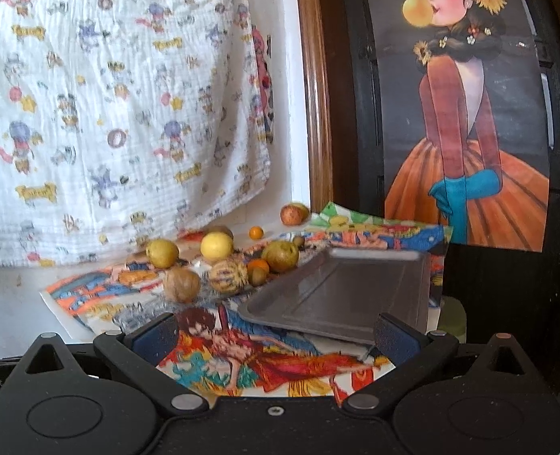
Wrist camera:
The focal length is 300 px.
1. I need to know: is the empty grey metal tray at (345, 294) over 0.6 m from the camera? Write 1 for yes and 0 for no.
0
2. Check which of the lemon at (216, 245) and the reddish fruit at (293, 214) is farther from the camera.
The reddish fruit.
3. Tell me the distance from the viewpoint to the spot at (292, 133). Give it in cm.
About 91.1 cm.
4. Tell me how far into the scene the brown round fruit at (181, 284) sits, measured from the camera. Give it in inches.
About 13.9 in.
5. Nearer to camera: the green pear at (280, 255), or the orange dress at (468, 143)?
The green pear.
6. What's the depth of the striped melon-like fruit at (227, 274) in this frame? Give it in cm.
About 37.4 cm.
